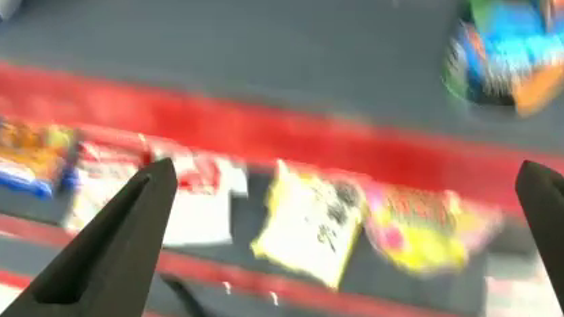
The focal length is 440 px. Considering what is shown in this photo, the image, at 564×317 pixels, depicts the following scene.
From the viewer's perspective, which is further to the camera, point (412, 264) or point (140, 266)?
point (412, 264)

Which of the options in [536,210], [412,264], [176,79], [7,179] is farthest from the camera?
[7,179]

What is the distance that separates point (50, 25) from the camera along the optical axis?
320mm

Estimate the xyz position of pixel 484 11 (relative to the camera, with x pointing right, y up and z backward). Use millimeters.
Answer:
(91, 66, -199)

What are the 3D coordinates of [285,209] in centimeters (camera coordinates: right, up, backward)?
(0.5, -7.6, -64.7)

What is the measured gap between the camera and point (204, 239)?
660 mm

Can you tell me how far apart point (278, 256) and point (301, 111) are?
0.40 meters

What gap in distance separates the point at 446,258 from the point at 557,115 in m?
0.37

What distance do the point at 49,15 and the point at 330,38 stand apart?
0.646 ft

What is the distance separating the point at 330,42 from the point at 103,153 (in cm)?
53.8

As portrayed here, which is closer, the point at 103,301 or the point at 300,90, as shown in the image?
the point at 103,301

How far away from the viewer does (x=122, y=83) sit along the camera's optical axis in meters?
0.28

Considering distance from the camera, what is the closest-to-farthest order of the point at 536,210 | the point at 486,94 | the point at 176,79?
the point at 536,210, the point at 486,94, the point at 176,79

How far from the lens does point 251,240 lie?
0.66m

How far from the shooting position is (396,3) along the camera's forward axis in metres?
0.30

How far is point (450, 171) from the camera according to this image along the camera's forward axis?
0.25 metres

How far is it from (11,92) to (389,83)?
250mm

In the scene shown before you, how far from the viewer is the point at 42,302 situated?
78 millimetres

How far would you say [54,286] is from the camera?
0.08m

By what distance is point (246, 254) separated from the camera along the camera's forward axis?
649mm

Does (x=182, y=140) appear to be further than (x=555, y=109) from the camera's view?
Yes

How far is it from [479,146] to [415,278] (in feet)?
1.35

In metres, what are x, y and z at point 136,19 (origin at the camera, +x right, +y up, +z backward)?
(-0.098, 0.093, -0.313)
